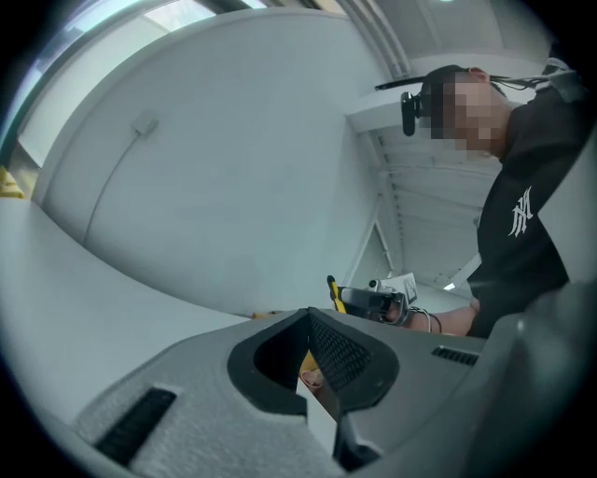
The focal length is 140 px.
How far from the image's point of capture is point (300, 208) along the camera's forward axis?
2.991 feet

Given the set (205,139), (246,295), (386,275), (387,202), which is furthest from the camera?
(386,275)

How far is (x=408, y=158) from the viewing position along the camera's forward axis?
1.253 meters

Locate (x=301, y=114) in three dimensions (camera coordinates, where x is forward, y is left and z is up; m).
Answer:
(0.744, -0.007, 0.812)

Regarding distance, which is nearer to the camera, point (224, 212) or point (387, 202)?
point (224, 212)

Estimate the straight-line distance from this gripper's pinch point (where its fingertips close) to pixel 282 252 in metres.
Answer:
0.784

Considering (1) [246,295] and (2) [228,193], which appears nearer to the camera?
(2) [228,193]

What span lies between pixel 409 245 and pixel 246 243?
365.8 cm

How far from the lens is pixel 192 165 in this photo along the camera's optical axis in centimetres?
47.5

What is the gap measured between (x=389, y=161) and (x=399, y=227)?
5.209ft

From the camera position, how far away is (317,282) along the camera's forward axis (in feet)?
4.007

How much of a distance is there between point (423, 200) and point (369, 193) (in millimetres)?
929

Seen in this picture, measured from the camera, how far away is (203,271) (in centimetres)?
59.1

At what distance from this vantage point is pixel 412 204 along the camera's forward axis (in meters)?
1.829

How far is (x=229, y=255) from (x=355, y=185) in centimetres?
128.1

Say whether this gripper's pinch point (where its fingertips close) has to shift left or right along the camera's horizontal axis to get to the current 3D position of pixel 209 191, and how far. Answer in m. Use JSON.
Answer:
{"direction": "left", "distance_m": 0.417}

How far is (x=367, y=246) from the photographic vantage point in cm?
237.4

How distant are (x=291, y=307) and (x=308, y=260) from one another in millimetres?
405

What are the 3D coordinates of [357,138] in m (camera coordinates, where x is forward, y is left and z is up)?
(1.166, -0.563, 0.988)

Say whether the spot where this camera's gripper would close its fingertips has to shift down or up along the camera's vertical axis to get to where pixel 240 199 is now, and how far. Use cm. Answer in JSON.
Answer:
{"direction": "up", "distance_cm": 24.7}

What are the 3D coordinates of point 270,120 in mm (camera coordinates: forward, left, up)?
(637, 169, 651)

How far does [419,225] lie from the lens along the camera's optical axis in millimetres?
2122

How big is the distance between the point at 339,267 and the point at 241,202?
115.8 centimetres

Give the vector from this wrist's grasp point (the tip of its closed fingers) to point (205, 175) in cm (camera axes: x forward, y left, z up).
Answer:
(41.2, 42.7, 33.4)

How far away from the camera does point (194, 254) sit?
55.3cm

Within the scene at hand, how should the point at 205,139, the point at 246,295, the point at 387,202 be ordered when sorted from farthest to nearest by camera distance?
1. the point at 387,202
2. the point at 246,295
3. the point at 205,139

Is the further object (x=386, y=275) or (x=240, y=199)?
(x=386, y=275)
